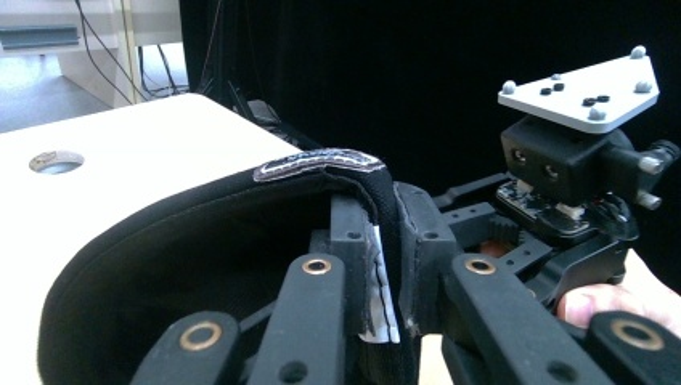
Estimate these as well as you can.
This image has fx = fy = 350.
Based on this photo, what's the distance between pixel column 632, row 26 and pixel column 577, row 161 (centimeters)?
~62.9 cm

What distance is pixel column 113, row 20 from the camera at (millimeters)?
1229 mm from the camera.

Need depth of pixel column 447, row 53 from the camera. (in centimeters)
Depth: 77.6 cm.

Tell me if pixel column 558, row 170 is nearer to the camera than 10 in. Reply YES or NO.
YES.

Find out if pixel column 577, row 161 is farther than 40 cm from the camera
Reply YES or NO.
NO.

